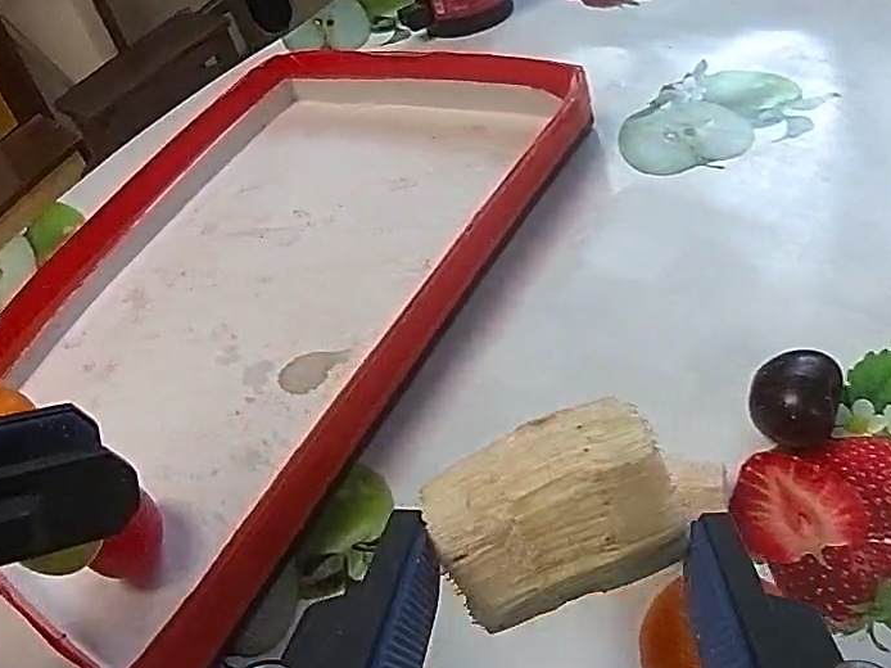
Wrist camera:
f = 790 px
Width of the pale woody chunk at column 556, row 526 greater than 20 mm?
yes

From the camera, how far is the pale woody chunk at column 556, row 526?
approximately 114 mm

